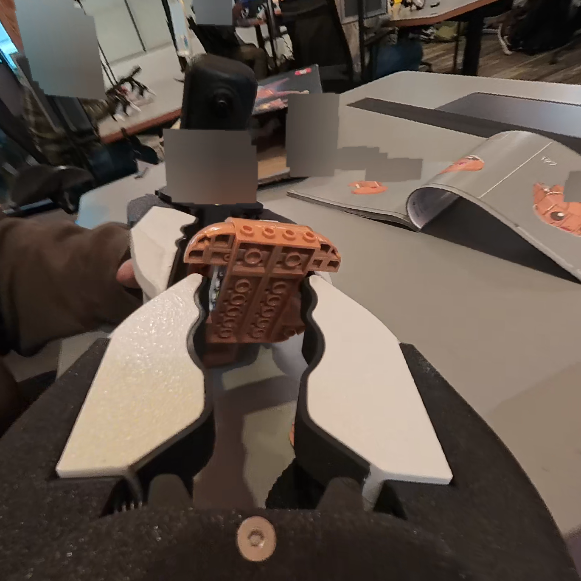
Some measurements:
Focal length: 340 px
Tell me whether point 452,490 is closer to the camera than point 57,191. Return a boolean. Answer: True
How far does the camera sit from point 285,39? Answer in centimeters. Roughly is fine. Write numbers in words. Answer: Four hundred sixty-seven centimetres
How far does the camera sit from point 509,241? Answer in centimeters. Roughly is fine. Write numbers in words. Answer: Thirty-two centimetres
